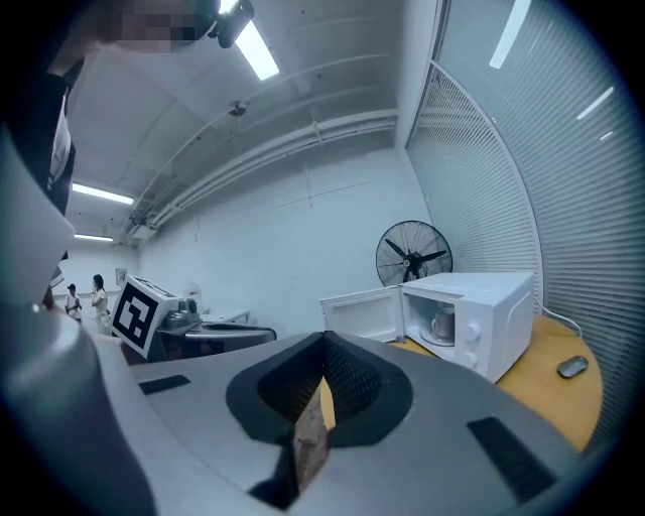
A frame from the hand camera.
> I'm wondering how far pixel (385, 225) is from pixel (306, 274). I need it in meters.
1.14 meters
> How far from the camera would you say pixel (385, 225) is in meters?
1.73 meters
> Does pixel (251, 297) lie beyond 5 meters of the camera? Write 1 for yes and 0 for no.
0
